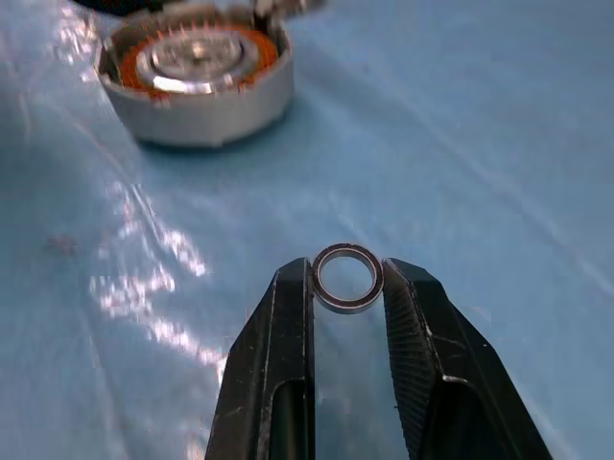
Guess how far the spot at pixel column 464, row 358 is from the lens. [cm] Answer in JSON.
Answer:
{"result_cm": 6.4}
Guess how far the spot at pixel column 405, row 347 is from the lens. [cm] Answer in JSON.
Answer:
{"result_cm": 7.6}
Guess how far the spot at pixel column 139, row 25 is from the lens. [cm] Answer in JSON.
Answer:
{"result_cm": 19.0}
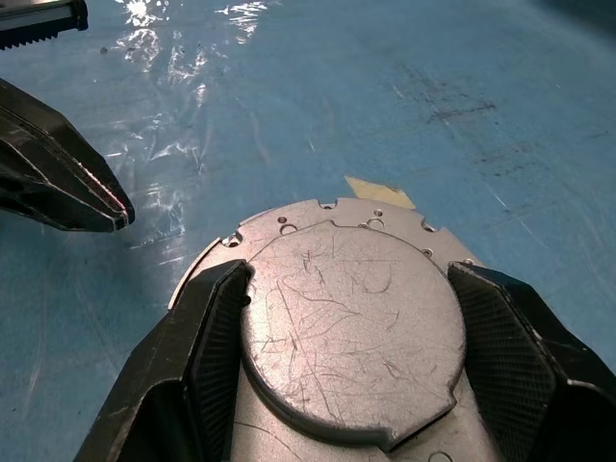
Guess how far the lid seen at column 351, row 322 is from the lens. [cm] Answer in JSON.
Answer:
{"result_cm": 8.7}
Guess how far the spot at pixel column 153, row 108 is from the lens. [cm] Answer in JSON.
Answer:
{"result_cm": 22.1}
Guess how far the spot at pixel column 183, row 94 is from the lens. [cm] Answer in JSON.
Answer:
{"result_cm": 23.1}
